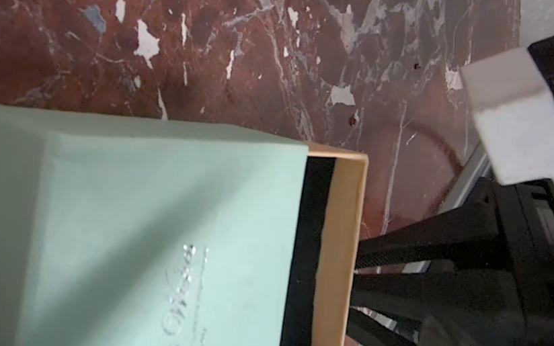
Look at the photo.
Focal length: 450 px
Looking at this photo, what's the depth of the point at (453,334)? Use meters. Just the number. 0.099
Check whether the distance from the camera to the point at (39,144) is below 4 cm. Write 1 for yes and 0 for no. 0
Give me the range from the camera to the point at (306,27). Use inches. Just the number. 8.1
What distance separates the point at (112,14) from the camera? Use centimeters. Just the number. 12.1
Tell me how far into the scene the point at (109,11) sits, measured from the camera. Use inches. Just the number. 4.7
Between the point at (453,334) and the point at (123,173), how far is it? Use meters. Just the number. 0.069
